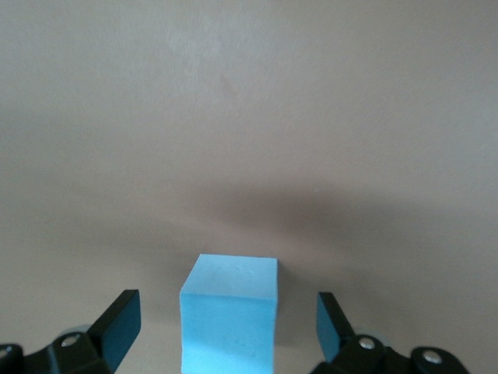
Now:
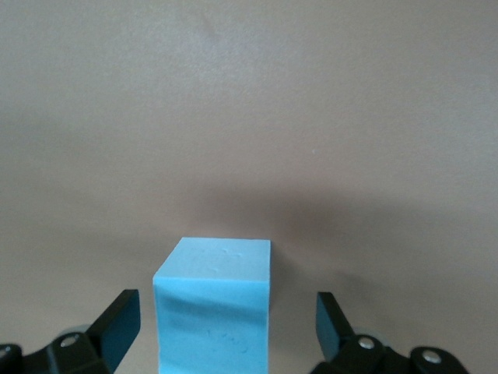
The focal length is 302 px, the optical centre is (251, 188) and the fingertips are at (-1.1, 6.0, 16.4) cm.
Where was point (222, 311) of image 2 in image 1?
[236, 322]
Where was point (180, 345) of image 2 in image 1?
[200, 349]
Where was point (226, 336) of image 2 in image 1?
[238, 342]
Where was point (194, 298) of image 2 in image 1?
[213, 310]
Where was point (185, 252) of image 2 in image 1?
[204, 268]
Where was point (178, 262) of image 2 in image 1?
[199, 279]
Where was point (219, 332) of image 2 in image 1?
[233, 339]
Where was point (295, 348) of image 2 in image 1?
[298, 346]
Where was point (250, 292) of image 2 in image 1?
[260, 307]
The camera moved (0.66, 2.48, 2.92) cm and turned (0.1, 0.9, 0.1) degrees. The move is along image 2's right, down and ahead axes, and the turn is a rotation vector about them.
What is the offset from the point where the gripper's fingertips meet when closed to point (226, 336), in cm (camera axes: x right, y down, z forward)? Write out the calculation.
In image 1: (238, 342)
Lens distortion: small
Corrected for the turn = (238, 342) rotated by (-0.1, -0.9, -0.1) degrees = (233, 343)
Shift in x = 233 − 226 = 7 px, too small to triangulate
Depth by eye ≈ 15.0 cm
Right of the camera = (x − centre x) × depth ÷ focal length = (226 − 251) × 15.0 ÷ 302 = -1.2 cm
Down from the camera = (y − centre y) × depth ÷ focal length = (336 − 188) × 15.0 ÷ 302 = 7.4 cm
From the fingertips = (right, down, depth) − fingertips = (-1.2, 7.4, 15.0) − (-1.1, 6.0, 16.4) = (-0.1, 1.4, -1.4) cm
Would closing now pinch that exact spot? maybe
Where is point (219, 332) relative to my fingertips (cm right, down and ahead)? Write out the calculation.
In image 1: (233, 339)
Lens distortion: small
Corrected for the turn = (233, 339) rotated by (-0.1, -0.9, -0.1) degrees = (228, 340)
Shift in x = 228 − 219 = 9 px, too small to triangulate
Depth by eye ≈ 15.0 cm
Right of the camera = (x − centre x) × depth ÷ focal length = (219 − 251) × 15.0 ÷ 302 = -1.6 cm
Down from the camera = (y − centre y) × depth ÷ focal length = (332 − 188) × 15.0 ÷ 302 = 7.2 cm
From the fingertips = (right, down, depth) − fingertips = (-1.6, 7.2, 15.0) − (-1.1, 6.0, 16.4) = (-0.5, 1.2, -1.4) cm
Would closing now pinch that exact spot? maybe
